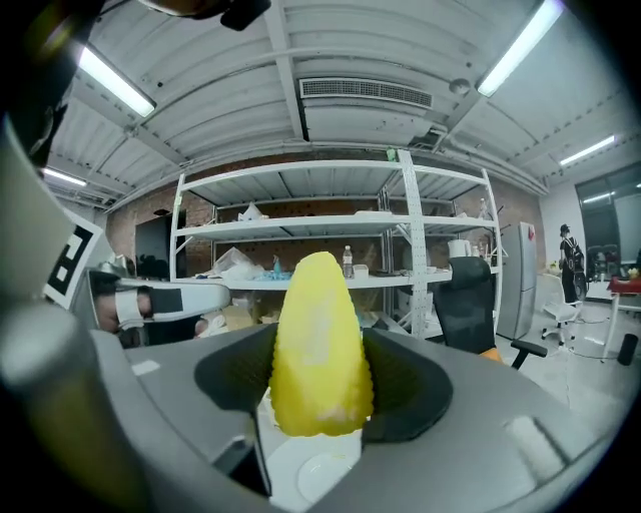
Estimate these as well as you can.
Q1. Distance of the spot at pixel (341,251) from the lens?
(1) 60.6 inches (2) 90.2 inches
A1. 1

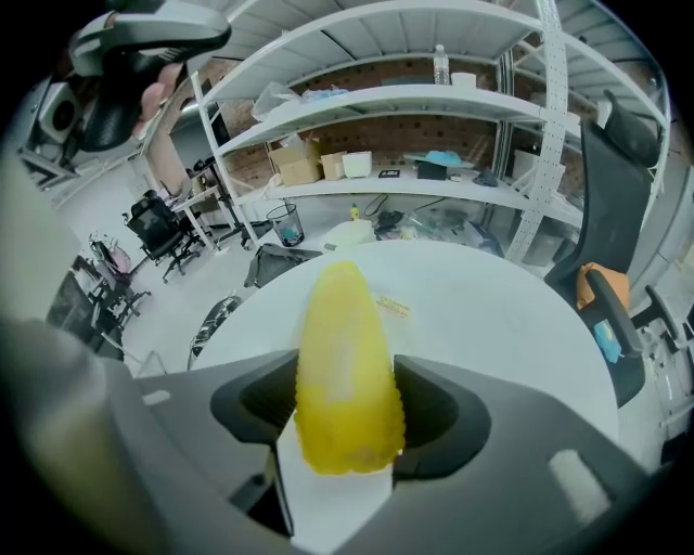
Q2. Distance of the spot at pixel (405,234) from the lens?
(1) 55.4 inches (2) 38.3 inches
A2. 2

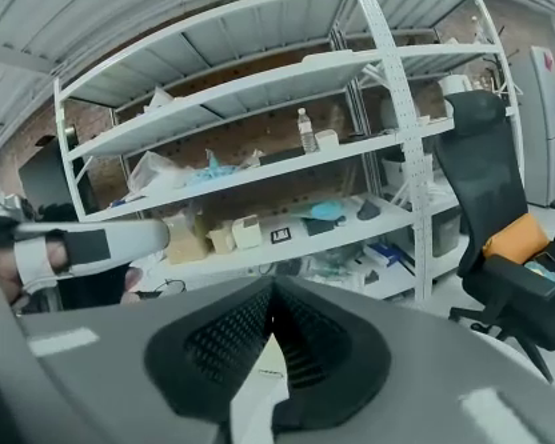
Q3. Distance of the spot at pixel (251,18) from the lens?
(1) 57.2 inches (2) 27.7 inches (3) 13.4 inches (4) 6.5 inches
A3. 2

